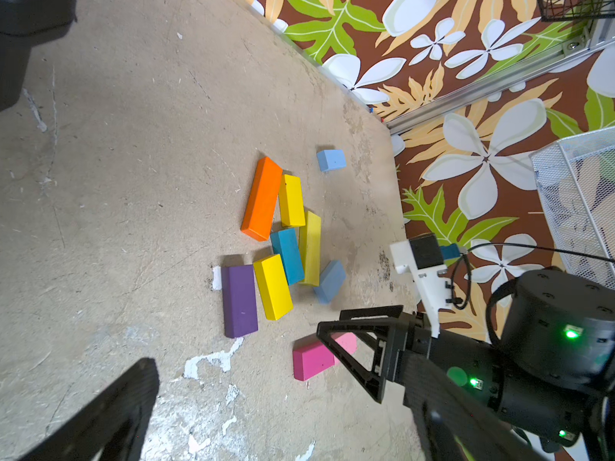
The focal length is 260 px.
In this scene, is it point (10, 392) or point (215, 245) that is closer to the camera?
point (10, 392)

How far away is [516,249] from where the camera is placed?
604mm

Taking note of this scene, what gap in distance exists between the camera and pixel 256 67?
329 millimetres

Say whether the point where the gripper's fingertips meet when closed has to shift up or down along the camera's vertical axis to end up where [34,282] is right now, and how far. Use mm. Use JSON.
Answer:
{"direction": "up", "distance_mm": 20}

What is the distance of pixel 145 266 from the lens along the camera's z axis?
0.623 ft

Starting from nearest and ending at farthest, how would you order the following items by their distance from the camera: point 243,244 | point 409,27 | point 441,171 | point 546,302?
1. point 546,302
2. point 243,244
3. point 409,27
4. point 441,171

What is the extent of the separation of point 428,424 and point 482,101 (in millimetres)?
771

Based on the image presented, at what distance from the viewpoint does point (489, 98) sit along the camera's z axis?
2.136 feet

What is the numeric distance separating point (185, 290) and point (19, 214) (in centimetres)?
11.4

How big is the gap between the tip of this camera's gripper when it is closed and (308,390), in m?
0.252

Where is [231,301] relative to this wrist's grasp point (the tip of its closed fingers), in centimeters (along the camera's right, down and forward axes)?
(-6.3, 1.2, 13.6)

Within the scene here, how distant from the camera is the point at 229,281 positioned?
0.767ft

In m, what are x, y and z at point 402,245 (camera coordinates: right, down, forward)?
(0.098, 0.014, 0.279)

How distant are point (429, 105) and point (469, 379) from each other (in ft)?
2.150

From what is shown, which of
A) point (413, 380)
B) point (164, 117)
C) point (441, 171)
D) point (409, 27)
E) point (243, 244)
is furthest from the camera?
point (441, 171)

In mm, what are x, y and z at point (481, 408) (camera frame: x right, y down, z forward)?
(46, 45, 74)

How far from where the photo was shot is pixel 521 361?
0.213m

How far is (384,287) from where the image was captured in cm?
52.7

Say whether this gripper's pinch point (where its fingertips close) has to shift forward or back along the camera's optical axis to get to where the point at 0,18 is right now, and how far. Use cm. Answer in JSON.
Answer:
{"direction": "back", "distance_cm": 2.1}

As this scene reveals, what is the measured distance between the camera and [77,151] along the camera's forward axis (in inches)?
6.53

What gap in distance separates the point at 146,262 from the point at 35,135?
0.102 meters

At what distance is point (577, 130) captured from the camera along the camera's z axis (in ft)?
1.825

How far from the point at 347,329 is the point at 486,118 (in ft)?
2.133

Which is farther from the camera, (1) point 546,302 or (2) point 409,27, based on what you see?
(2) point 409,27

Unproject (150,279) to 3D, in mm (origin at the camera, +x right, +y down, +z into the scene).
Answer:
(-123, 36, 192)

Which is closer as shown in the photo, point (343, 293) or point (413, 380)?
point (413, 380)

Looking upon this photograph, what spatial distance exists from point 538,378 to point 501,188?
52.2cm
